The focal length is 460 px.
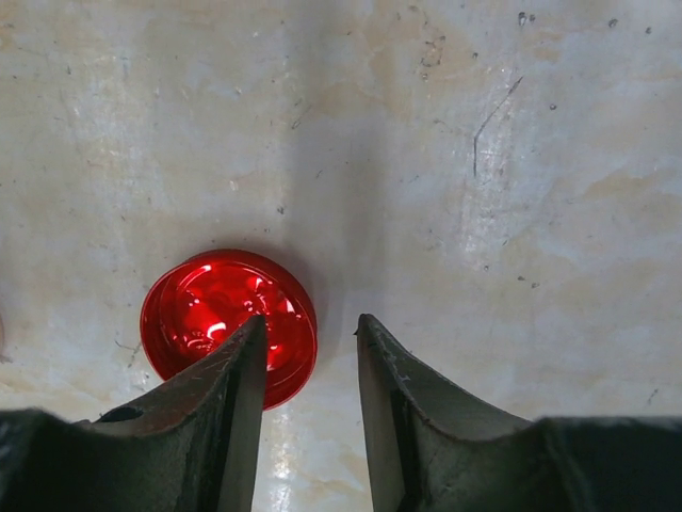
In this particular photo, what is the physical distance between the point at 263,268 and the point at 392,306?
0.05 m

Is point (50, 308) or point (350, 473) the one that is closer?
point (50, 308)

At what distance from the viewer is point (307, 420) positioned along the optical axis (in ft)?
0.63

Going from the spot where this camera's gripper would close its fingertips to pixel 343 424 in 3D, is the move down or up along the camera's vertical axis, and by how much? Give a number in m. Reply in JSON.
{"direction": "down", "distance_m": 0.048}

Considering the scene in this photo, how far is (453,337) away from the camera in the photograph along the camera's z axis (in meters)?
0.17

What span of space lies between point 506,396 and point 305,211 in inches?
4.16

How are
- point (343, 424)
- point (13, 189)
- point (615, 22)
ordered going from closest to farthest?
point (615, 22)
point (13, 189)
point (343, 424)

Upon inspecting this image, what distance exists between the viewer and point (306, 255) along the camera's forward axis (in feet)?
0.54

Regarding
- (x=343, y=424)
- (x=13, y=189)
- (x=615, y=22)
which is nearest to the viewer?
(x=615, y=22)

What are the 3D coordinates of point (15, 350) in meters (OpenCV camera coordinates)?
(-0.138, 0.040, 0.189)

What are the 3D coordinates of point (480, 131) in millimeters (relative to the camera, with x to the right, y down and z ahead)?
(43, -38, 144)

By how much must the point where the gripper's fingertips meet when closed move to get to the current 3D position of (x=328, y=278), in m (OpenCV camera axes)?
(0.005, -0.013, 0.018)

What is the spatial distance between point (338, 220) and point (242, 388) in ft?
0.26

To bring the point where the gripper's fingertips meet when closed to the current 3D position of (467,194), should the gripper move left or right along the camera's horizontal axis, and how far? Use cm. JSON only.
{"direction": "right", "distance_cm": 5.0}

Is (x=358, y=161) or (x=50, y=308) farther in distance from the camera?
(x=50, y=308)

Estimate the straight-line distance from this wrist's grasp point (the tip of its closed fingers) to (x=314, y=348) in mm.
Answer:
21

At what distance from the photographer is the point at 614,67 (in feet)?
0.44

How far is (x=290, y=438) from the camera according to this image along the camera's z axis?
0.20m

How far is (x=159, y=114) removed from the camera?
0.15 m

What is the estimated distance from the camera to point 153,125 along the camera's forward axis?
5.92 inches

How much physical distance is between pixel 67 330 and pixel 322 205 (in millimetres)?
118

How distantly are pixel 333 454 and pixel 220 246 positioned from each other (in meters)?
0.10

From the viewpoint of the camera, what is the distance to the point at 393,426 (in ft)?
0.24

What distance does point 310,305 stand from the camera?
16.9cm

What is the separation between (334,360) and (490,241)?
7.3 cm

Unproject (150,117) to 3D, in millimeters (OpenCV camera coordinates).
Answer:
(-63, -45, 150)
